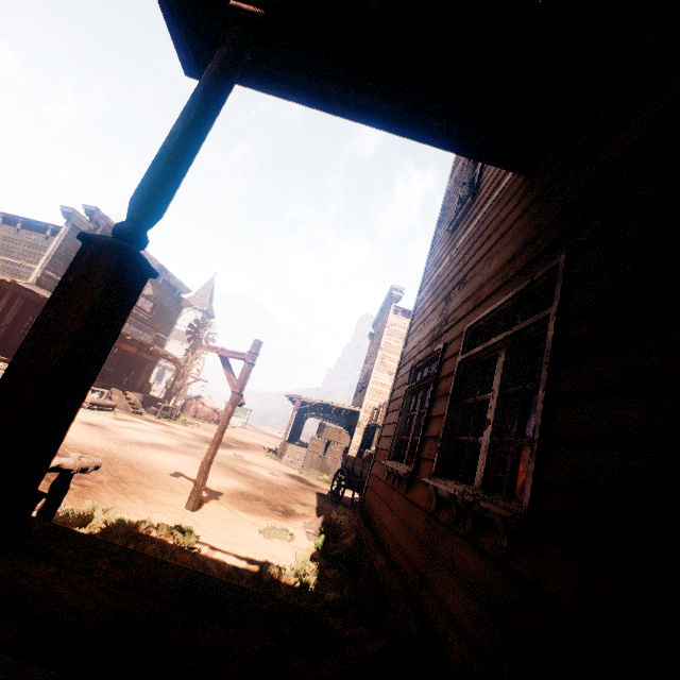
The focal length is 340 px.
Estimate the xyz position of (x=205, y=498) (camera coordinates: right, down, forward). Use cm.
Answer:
(-284, 336, 719)

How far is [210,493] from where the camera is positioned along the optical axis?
7746 millimetres

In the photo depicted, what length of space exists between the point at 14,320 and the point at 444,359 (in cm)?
1905

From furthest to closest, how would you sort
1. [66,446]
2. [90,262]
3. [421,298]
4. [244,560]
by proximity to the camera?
[66,446]
[421,298]
[244,560]
[90,262]

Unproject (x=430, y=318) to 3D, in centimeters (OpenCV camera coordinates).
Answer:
(139, -33, 519)

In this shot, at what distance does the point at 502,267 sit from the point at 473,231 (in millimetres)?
1538

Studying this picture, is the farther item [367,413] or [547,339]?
[367,413]

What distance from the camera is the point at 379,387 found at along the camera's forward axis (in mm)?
20797

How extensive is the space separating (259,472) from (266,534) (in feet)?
23.5

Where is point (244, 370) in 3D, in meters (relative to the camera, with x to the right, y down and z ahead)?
(-1.92, 0.61, 6.88)

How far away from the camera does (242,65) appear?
2.69 metres

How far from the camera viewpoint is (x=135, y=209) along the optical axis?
85.5 inches

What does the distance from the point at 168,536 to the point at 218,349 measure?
3714mm

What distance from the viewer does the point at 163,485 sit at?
720cm

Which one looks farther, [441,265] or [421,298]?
[421,298]

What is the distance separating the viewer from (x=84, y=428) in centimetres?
1035

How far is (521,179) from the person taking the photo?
10.5ft

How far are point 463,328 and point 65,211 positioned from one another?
64.5 ft

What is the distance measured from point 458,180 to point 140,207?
6190mm

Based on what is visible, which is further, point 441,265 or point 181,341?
point 181,341

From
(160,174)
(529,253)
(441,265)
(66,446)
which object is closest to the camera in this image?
(160,174)

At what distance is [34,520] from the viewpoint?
6.63ft

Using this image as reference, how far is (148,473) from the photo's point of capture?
774 cm
